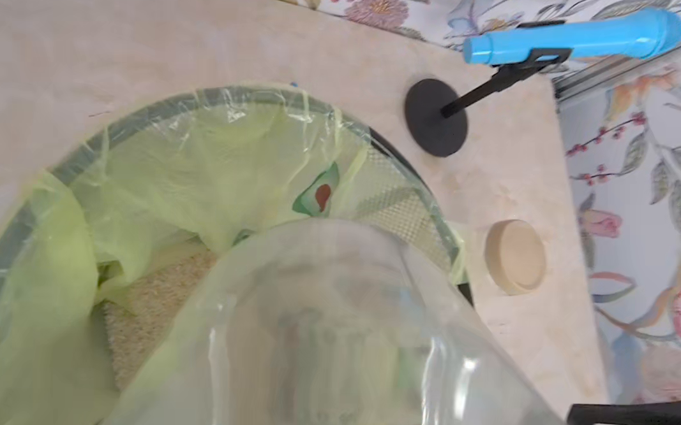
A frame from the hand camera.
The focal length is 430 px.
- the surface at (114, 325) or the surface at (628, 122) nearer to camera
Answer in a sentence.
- That would be the surface at (114, 325).
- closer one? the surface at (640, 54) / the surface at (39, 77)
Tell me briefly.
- the surface at (39, 77)
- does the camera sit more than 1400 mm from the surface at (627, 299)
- no
